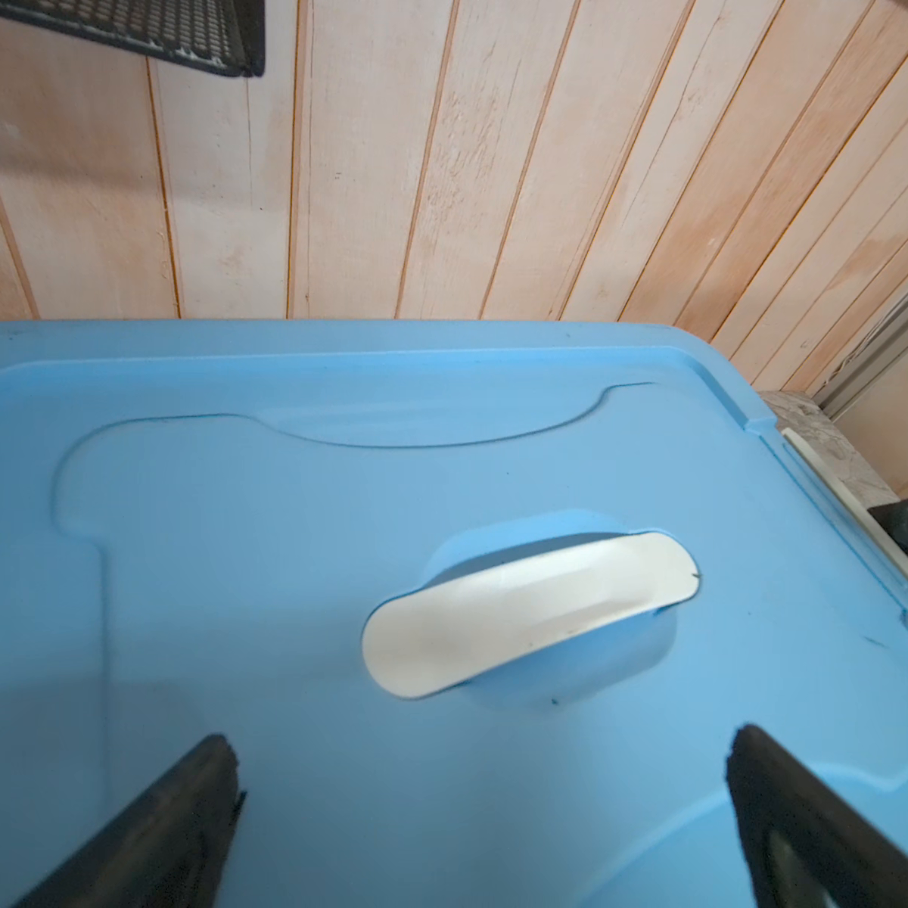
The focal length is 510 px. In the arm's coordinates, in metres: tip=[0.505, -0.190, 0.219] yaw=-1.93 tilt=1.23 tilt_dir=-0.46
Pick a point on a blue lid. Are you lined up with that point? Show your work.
Blue lid: at (109, 524)
Going straight down, the gripper lands at: (445, 795)
Gap right in the picture ≈ -0.087 m
Gap up in the picture ≈ 0.050 m
Picture right, in the arm's axes = (cos(yaw), sin(yaw)) = (cos(-1.93), sin(-1.93)) = (-0.352, -0.936)
Picture up, in the arm's axes = (-sin(yaw), cos(yaw)) = (0.936, -0.352)
Move = gap right · picture right + gap up · picture up = -0.087 · (-0.352, -0.936) + 0.050 · (0.936, -0.352) = (0.077, 0.064) m
Target = tip + move = (0.505, -0.190) + (0.077, 0.064) = (0.582, -0.126) m
Distance to move = √(0.077² + 0.064²) = 0.100 m
Lined up (within 0.02 m)? 0.100 ≥ 0.02, so no
